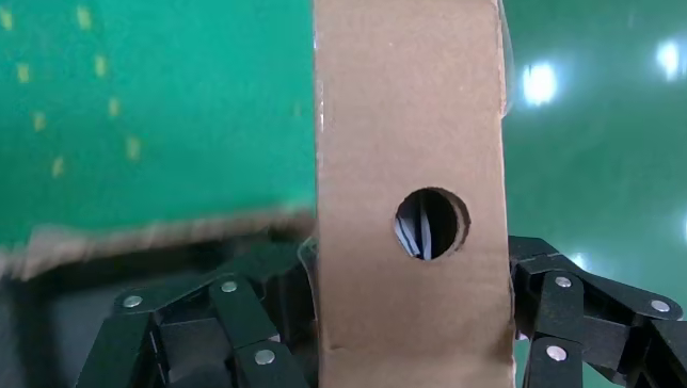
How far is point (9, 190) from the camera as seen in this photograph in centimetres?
44.0

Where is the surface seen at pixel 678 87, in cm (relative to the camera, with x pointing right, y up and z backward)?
(38.2, 12.1, -49.9)

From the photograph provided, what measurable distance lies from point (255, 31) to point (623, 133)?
41.1 cm

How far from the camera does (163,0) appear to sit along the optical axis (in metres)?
0.476

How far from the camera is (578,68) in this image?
18.98 inches

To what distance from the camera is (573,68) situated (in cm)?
48.1

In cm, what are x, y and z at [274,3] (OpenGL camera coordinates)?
(-7.0, 19.8, -49.7)

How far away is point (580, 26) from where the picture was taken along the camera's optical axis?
0.483 meters

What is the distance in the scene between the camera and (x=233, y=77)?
0.484 meters

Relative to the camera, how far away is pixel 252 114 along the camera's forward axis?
0.485 metres

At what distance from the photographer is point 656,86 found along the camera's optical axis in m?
0.495

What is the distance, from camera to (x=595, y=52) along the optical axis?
485mm

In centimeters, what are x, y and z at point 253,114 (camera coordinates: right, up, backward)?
(-9.0, 8.1, -48.5)
